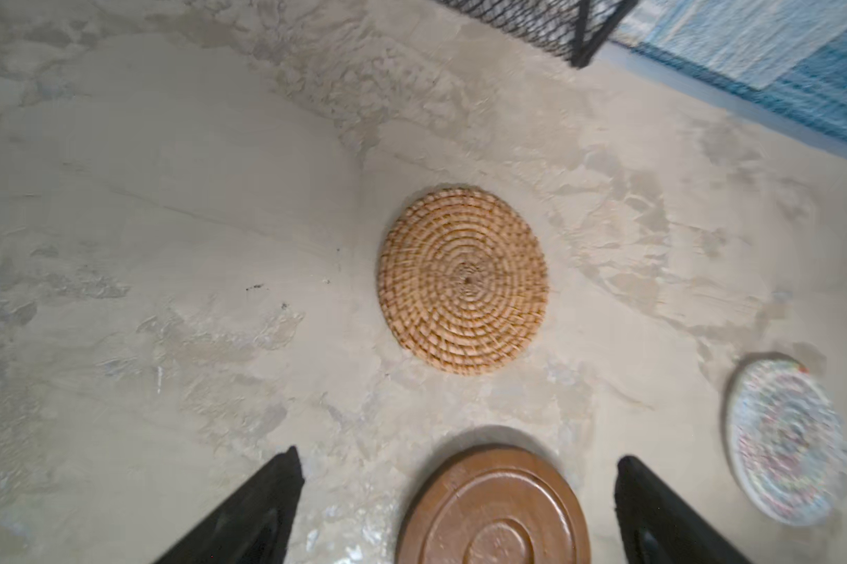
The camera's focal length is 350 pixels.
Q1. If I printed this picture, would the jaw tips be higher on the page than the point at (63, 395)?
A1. no

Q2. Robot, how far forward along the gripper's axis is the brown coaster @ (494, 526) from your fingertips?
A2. 5.2 centimetres

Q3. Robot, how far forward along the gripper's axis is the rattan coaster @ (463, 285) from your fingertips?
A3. 12.7 centimetres

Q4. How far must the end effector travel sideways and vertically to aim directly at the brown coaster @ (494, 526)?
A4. 2.3 centimetres right; 11.3 centimetres down

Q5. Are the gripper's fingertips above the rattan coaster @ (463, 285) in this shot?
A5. no

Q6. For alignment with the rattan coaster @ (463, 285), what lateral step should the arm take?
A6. 0.7 centimetres right

